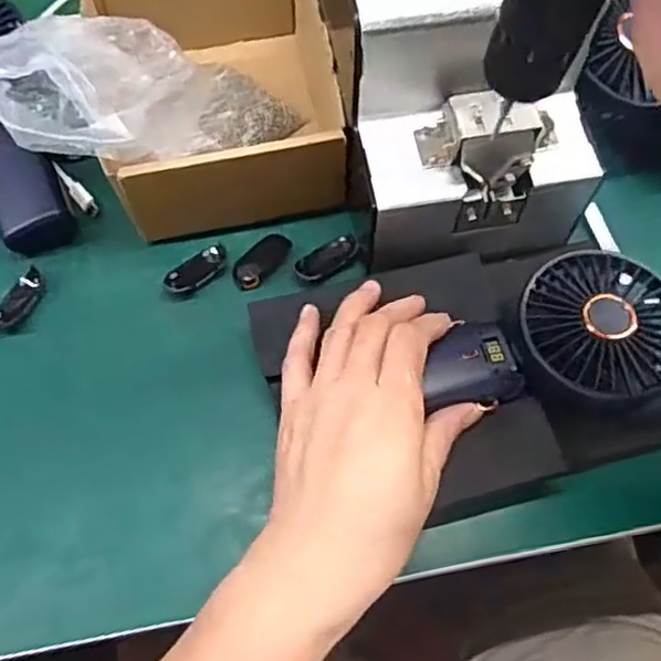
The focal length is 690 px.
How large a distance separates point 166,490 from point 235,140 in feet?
0.737

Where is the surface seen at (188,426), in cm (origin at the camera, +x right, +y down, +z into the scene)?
(-8.0, 5.4, 39.0)

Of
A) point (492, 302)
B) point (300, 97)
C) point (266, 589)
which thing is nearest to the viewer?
point (266, 589)

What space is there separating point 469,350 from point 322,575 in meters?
0.137

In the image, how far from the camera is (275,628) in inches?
11.00

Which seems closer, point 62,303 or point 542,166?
point 542,166

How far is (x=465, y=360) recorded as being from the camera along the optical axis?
1.156ft

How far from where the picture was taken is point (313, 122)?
48.2 cm

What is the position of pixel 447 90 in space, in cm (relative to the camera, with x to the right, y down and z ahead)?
(6.4, -13.2, 38.1)

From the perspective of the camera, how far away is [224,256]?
428 millimetres

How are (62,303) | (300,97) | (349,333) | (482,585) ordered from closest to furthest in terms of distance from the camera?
1. (349,333)
2. (62,303)
3. (300,97)
4. (482,585)

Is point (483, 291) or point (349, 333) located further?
point (483, 291)

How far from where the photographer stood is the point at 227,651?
0.278 metres

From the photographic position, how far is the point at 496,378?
1.154 ft

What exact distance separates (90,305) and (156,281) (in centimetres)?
4.3

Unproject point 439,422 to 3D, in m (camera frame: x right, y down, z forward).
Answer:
(0.053, 0.045, 0.335)

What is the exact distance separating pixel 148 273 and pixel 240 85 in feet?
0.474

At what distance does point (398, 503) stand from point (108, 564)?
0.169 m

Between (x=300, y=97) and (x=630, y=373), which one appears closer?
(x=630, y=373)

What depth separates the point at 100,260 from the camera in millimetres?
437

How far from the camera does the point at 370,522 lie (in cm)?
29.3

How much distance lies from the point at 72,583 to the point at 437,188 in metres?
0.282

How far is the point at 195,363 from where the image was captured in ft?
1.325
